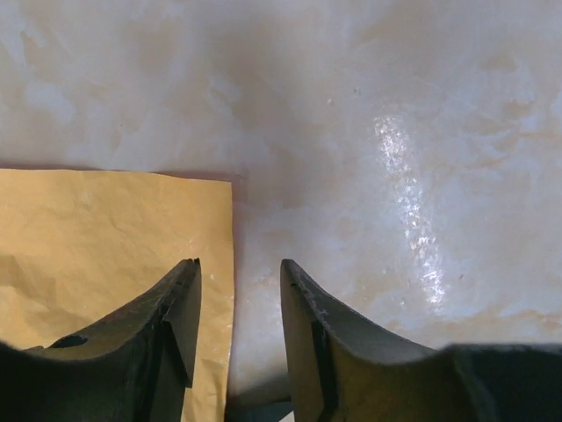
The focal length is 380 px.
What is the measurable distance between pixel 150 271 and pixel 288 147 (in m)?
0.09

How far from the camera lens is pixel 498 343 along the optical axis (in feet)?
0.57

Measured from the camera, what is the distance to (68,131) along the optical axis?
0.17m

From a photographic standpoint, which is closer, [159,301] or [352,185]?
[159,301]

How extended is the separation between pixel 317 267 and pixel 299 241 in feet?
0.05

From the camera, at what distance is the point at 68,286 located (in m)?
0.18

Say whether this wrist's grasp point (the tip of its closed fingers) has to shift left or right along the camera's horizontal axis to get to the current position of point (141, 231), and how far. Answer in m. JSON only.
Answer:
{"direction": "left", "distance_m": 0.048}

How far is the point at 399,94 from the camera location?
152mm

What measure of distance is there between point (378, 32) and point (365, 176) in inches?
2.17

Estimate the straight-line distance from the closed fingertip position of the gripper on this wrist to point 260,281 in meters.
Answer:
0.03

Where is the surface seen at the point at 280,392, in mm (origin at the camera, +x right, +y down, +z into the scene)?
(0, 91, 190)

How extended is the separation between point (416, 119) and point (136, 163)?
0.393 feet

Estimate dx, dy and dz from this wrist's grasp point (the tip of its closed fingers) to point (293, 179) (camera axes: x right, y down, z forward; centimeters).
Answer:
(2.2, -3.5, 1.6)

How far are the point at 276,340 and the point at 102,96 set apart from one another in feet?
0.45

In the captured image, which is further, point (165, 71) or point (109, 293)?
point (109, 293)

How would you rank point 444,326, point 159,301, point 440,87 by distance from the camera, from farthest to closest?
point 444,326, point 440,87, point 159,301

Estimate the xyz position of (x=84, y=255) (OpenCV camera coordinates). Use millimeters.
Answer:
(-97, 22, 179)

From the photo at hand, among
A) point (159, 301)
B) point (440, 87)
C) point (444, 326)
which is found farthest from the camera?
point (444, 326)

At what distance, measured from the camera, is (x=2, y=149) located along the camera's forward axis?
0.557ft

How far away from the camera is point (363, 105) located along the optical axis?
0.15 m

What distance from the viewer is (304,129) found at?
15.8cm

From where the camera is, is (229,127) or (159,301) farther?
(229,127)

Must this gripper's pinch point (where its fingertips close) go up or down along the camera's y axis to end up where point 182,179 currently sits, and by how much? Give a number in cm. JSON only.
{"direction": "up", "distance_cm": 3.5}

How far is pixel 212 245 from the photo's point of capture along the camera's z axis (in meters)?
0.17

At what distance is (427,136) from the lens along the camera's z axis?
155 millimetres

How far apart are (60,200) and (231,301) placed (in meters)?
0.10

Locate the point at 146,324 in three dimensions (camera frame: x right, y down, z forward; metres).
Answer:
(-0.029, 0.025, 0.080)
